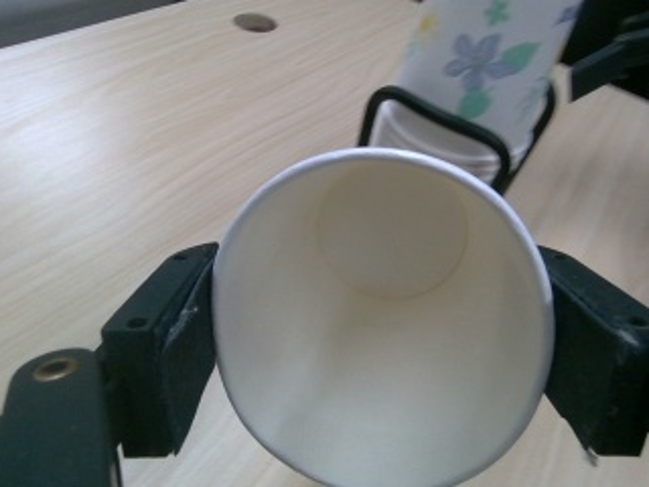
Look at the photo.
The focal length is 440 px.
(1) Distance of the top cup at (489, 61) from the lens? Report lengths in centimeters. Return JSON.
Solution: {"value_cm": 16.5}
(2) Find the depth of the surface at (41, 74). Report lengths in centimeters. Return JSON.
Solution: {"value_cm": 37.1}
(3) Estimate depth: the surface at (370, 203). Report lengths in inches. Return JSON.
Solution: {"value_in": 4.9}
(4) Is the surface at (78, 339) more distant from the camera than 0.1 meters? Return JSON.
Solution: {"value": true}
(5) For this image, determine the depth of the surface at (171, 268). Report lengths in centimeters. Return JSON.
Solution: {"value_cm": 8.5}
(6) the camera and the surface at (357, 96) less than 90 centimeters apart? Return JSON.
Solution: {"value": true}
